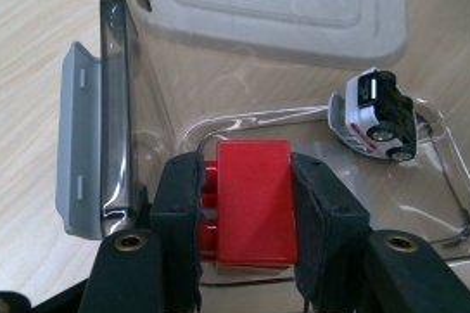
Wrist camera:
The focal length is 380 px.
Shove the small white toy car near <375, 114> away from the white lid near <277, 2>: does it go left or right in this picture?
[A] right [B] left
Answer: A
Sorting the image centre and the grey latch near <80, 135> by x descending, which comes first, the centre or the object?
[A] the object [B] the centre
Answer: B
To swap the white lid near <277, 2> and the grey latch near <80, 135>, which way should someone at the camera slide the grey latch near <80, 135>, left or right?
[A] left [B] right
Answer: B
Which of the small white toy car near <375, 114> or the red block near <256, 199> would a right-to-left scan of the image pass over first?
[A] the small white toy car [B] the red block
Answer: A
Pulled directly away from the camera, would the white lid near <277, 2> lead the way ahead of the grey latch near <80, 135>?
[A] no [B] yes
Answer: B
